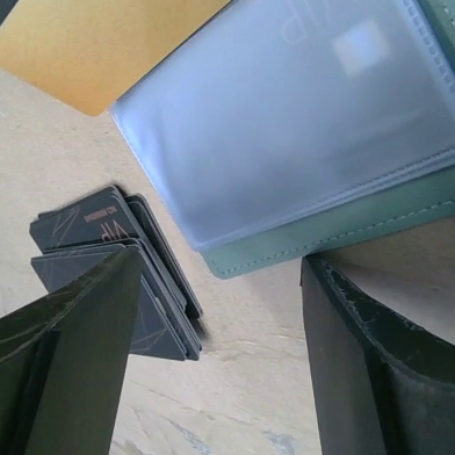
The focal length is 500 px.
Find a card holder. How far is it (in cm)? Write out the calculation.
Position in the image: (302, 109)
Opposite edges: (236, 0), (340, 205)
Size in pixels = √((340 − 236)² + (205 − 0)²) = 230 px
Physical size ≈ 5.4 cm
Distance = focal length × physical size / size in pixels = 500 × 5.4 / 230 = 11.7 cm
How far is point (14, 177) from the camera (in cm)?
23.6
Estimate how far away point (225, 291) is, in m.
0.183
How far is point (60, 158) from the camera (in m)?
0.205
